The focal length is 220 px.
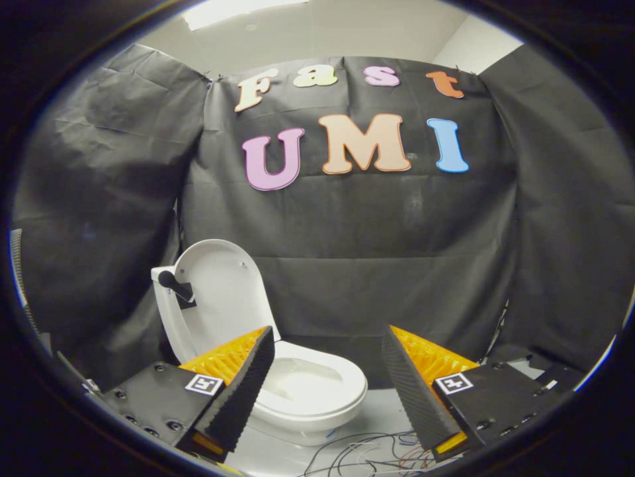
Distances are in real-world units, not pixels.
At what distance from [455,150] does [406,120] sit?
0.771 ft

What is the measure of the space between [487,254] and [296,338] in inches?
34.67

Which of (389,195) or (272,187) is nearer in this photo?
(389,195)

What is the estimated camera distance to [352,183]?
2.511ft

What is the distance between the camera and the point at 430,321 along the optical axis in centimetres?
71.3

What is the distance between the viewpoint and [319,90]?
765 mm

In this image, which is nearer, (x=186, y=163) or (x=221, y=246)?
(x=221, y=246)

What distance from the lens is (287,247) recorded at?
0.842m

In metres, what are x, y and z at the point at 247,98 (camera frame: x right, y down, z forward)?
(-0.387, -0.843, 0.864)

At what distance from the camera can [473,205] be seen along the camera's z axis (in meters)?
0.665

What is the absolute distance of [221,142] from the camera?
91.4 cm

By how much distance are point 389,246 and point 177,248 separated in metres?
0.935

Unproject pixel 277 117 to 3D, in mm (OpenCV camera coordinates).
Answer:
(-191, -624, 825)

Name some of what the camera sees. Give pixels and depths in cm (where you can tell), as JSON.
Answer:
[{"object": "dark handle", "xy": [173, 284], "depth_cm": 40.9}, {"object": "raised lid", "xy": [223, 291], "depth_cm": 57.3}, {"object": "loose wires", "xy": [368, 454]}, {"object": "floor", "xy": [378, 414]}]

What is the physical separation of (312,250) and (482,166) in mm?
798

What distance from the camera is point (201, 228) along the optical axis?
91.3 cm

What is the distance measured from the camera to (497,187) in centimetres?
63.1
